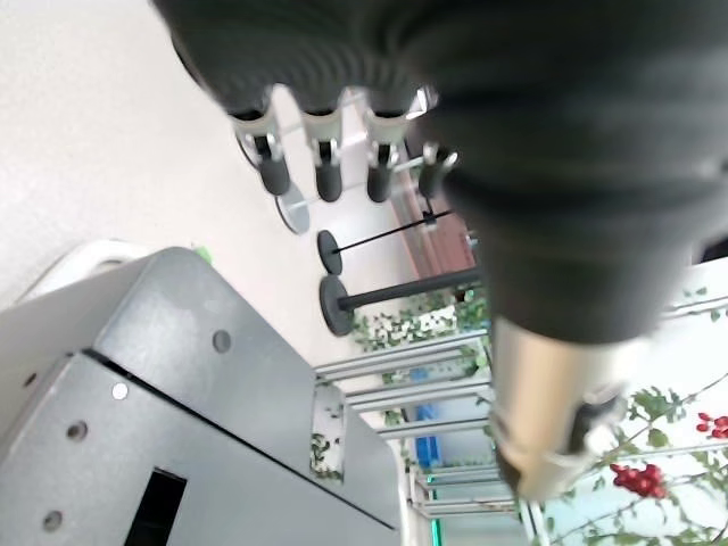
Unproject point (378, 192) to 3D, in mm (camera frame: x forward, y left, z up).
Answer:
(180, -3, 51)

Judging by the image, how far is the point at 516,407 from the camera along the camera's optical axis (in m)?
0.08

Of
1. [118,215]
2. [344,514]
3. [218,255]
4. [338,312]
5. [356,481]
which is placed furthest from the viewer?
[338,312]

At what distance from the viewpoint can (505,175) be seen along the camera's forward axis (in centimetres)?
5.8

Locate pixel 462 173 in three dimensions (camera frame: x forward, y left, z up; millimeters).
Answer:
(65, -17, 22)

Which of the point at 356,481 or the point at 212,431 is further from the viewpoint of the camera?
the point at 356,481

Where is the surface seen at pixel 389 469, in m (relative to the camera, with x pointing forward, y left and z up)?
(0.588, -0.029, -0.290)

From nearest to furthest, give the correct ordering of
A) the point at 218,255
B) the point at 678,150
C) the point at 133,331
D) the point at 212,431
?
the point at 678,150
the point at 133,331
the point at 212,431
the point at 218,255

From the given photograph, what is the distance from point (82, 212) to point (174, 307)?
0.54 metres

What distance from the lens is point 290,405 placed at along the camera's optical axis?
0.37 metres

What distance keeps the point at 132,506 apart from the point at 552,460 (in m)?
0.21

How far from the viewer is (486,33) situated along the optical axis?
0.05 m

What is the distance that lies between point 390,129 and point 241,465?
0.855 feet

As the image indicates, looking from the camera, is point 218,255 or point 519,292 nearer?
point 519,292

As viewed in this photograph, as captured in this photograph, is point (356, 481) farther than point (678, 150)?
Yes

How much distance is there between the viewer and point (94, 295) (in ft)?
0.81

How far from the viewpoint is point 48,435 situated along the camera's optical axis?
0.16 meters

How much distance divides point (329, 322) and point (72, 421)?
1.27 m

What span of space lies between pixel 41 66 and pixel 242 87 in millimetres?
861

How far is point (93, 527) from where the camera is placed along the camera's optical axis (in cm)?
16.7

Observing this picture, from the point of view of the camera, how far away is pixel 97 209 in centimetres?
65.2

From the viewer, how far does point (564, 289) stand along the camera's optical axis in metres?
0.06

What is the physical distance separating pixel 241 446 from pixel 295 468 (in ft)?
0.26
